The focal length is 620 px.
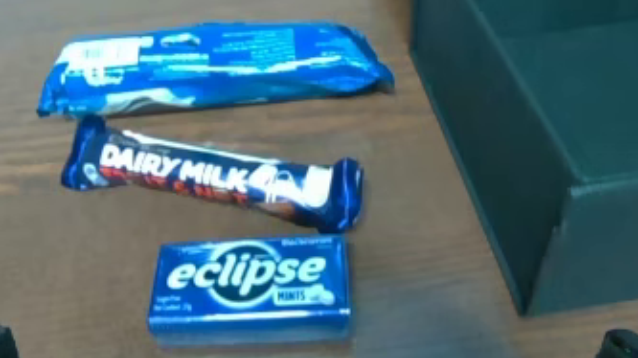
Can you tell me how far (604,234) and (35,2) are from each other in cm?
40.1

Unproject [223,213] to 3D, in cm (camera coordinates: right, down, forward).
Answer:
(-4.6, 1.6, 29.6)

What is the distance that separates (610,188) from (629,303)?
0.084 m

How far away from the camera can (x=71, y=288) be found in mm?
273

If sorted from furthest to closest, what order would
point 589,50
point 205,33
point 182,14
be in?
1. point 182,14
2. point 589,50
3. point 205,33

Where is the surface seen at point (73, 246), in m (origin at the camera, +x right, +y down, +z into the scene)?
(-0.114, 0.031, 0.288)

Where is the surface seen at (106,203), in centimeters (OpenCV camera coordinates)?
(-10.5, 1.2, 30.4)

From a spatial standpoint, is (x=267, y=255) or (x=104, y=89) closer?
(x=267, y=255)

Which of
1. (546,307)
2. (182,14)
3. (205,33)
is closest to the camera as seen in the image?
(546,307)

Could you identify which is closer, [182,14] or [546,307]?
[546,307]

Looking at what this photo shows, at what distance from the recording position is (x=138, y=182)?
0.296 m

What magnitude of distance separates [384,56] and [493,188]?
5.23 inches

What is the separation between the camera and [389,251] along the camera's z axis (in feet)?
0.907

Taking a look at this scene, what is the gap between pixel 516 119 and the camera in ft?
0.753

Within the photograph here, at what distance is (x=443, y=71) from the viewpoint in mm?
311

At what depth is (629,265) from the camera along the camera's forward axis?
0.756ft

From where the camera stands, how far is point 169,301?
0.787 ft

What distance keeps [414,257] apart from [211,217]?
3.77 inches

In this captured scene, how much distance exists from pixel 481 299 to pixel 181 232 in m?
0.136

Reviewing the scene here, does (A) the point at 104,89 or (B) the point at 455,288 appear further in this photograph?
(A) the point at 104,89

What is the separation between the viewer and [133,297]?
268 mm

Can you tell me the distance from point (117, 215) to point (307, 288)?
0.113m

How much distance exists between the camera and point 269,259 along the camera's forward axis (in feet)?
0.818
